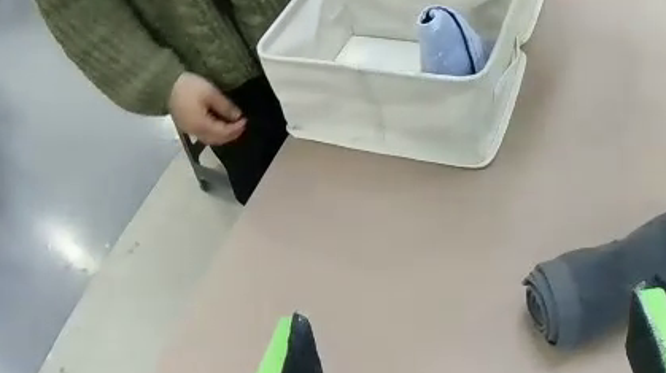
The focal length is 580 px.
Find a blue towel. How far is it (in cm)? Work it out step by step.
Position in the image: (453, 49)
Edge pixels: (453, 11), (453, 75)
Size in the image = 75 − 11 = 64 px
Actual size ≈ 6.8 cm
Distance = focal length × actual size / size in the image = 580 × 6.8 / 64 = 61.6 cm
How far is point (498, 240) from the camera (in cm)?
60.1
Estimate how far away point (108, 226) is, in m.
1.839
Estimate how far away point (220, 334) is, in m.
0.569
